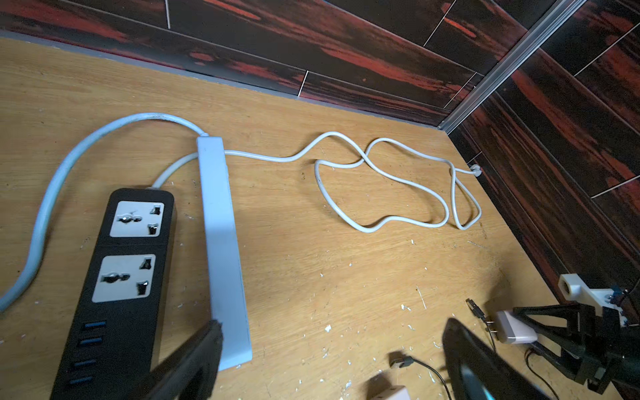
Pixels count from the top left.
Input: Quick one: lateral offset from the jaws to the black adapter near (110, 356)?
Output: Compared with the fingertips, the black adapter near (110, 356) sits off to the side by 151 mm left.
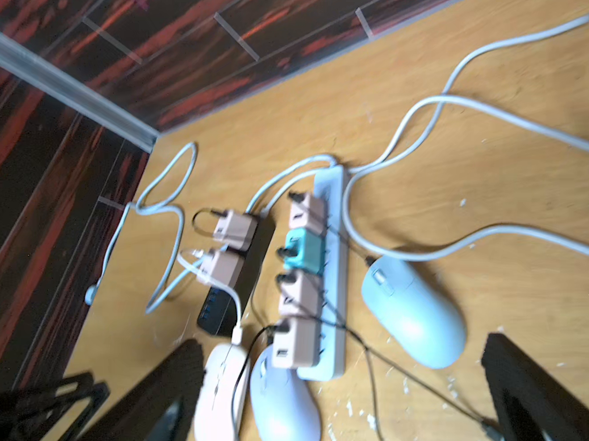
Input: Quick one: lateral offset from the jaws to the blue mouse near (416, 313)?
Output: Compared with the fingertips, the blue mouse near (416, 313) sits off to the side by 66 mm right.
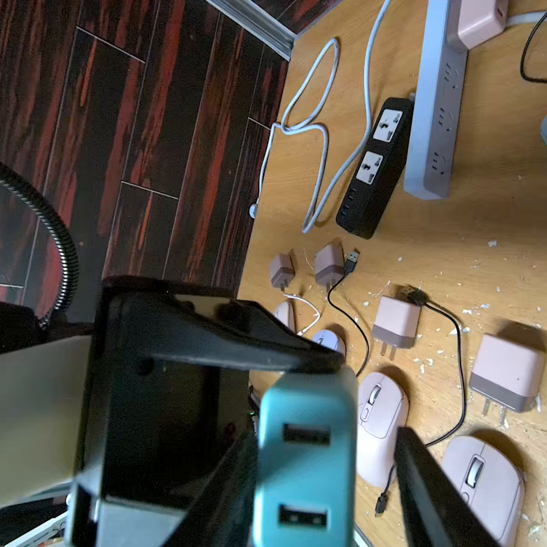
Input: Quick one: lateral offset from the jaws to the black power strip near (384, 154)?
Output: Compared with the fingertips, the black power strip near (384, 154) sits off to the side by 71 mm right.
